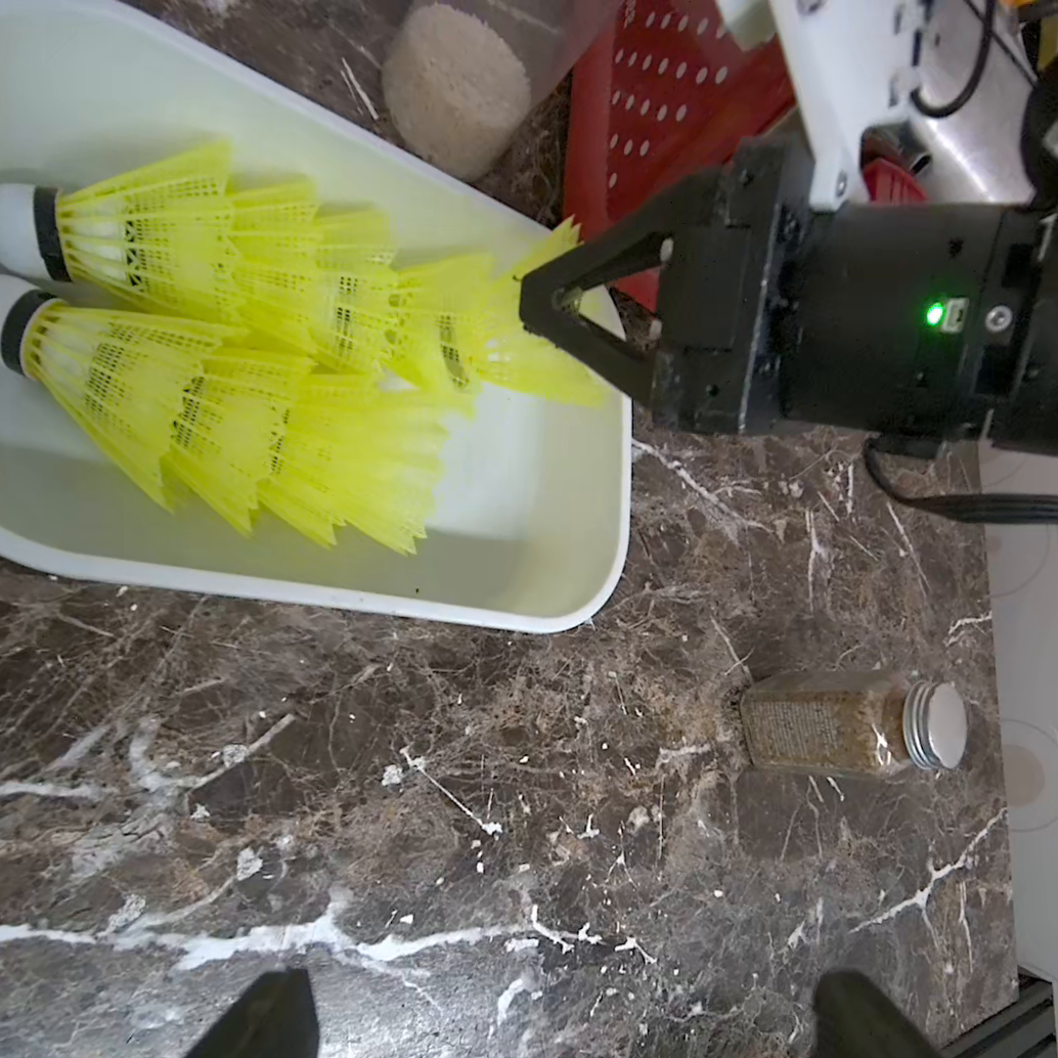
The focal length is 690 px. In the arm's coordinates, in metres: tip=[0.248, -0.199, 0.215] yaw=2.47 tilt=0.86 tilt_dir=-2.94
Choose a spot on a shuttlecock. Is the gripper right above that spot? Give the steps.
Shuttlecock: pixel (136, 236)
Spot straight below the gripper: (232, 830)
Error right in the picture ≈ -0.049 m
Error up in the picture ≈ 0.186 m
Picture right, in the arm's axes = (cos(yaw), sin(yaw)) = (cos(2.47), sin(2.47)) = (-0.783, 0.622)
Picture up, in the arm's axes = (-sin(yaw), cos(yaw)) = (-0.622, -0.783)
Move = error right × picture right + error up × picture up = -0.049 × (-0.783, 0.622) + 0.186 × (-0.622, -0.783) = (-0.077, -0.176) m
Goal = tip + move = (0.248, -0.199) + (-0.077, -0.176) = (0.171, -0.375) m
Length of the move = √((-0.077)² + (-0.176)²) = 0.192 m
Lined up (within 0.02 m)? 0.192 ≥ 0.02, so no
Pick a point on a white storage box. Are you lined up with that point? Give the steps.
White storage box: pixel (54, 91)
Spot straight below the gripper: (232, 830)
Error right in the picture ≈ -0.074 m
Error up in the picture ≈ 0.217 m
Picture right, in the arm's axes = (cos(yaw), sin(yaw)) = (cos(2.47), sin(2.47)) = (-0.783, 0.622)
Picture up, in the arm's axes = (-sin(yaw), cos(yaw)) = (-0.622, -0.783)
Move = error right × picture right + error up × picture up = -0.074 × (-0.783, 0.622) + 0.217 × (-0.622, -0.783) = (-0.077, -0.216) m
Goal = tip + move = (0.248, -0.199) + (-0.077, -0.216) = (0.171, -0.415) m
Length of the move = √((-0.077)² + (-0.216)²) = 0.229 m
Lined up (within 0.02 m)? 0.229 ≥ 0.02, so no
